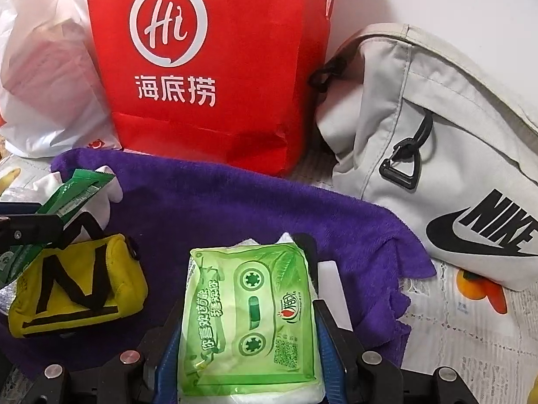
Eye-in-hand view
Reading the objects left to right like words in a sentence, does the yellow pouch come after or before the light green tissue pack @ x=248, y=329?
before
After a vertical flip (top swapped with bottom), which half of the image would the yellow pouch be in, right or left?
left
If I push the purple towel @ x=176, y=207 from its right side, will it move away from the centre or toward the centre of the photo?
away from the centre
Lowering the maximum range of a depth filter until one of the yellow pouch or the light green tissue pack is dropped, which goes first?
the yellow pouch
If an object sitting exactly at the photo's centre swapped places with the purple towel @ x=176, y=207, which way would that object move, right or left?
left
